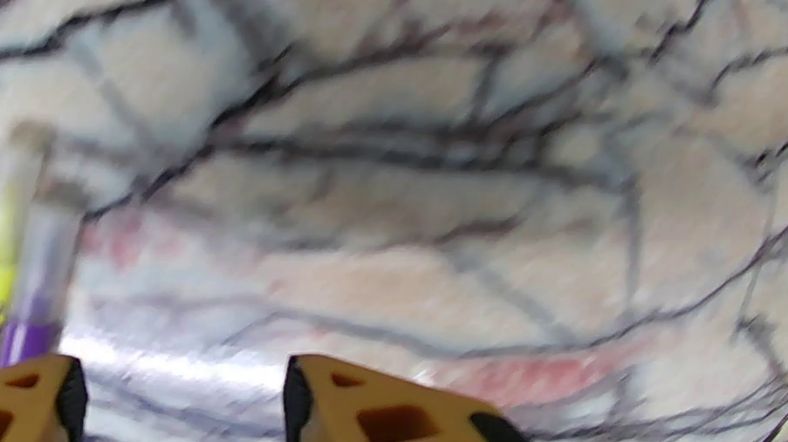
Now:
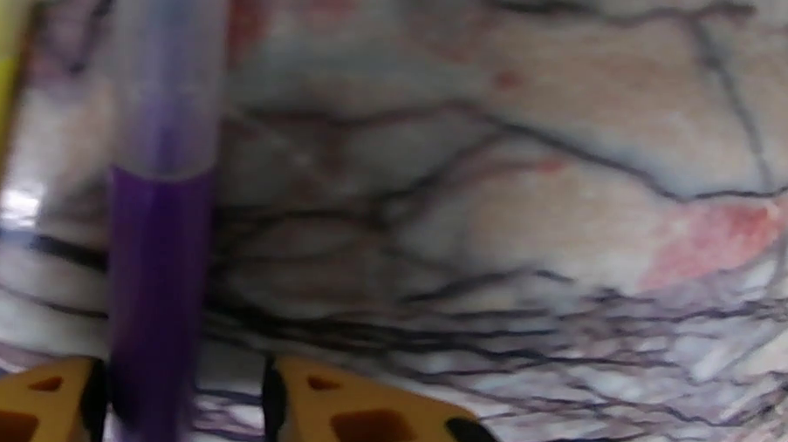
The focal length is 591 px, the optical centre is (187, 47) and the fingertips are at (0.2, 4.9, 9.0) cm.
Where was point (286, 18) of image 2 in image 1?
[147, 255]
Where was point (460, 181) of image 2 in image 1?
[255, 338]
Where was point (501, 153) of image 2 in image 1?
[280, 324]
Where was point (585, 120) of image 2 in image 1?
[342, 307]
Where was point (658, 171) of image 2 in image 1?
[421, 337]
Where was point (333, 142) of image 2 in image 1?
[177, 315]
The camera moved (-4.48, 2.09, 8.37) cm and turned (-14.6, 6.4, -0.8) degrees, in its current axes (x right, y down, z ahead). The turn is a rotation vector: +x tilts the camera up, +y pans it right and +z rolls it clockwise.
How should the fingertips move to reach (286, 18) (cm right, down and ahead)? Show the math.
Same point in image 1: (147, 255)
Lens distortion: small
With the camera's turn undone = (147, 255) rotated by (14.6, -6.4, 0.8) degrees = (82, 97)
Shift in x = 82 - 286 = -204 px
Pixels from centre = 82 - 187 = -105 px
Depth = (focal length · move right - pixels from centre · move ahead) / shift = (591 · (-4.48) - (-105) · 8.37) / (-204) = (-2647.68 - (-878.85)) / (-204) = -1768.83 / (-204) = 8.7 cm
Right of the camera = (x - centre x) · depth / focal length = (286 - 187) · 8.7 / 591 = 1.5 cm
Down from the camera = (y - centre y) · depth / focal length = (18 - 47) · 8.7 / 591 = -0.4 cm
Offset = (right, down, depth) - fingertips = (1.5, -0.4, 8.7) - (0.2, 4.9, 9.0) = (1.3, -5.3, -0.3) cm
Between the fingers? no
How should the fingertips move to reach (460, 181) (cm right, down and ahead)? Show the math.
Same point in image 1: (255, 338)
Lens distortion: small
With the camera's turn undone = (255, 338) rotated by (14.6, -6.4, 0.8) degrees = (183, 168)
Shift in x = 183 - 460 = -277 px
Pixels from centre = 183 - 187 = -4 px
Depth = (focal length · move right - pixels from centre · move ahead) / shift = (591 · (-4.48) - (-4) · 8.37) / (-277) = (-2647.68 - (-33.48)) / (-277) = -2614.2 / (-277) = 9.4 cm
Right of the camera ≈ 4.9 cm
Down from the camera ≈ 2.4 cm
Offset = (right, down, depth) - fingertips = (4.9, 2.4, 9.4) - (0.2, 4.9, 9.0) = (4.7, -2.5, 0.4) cm
Between the fingers? no
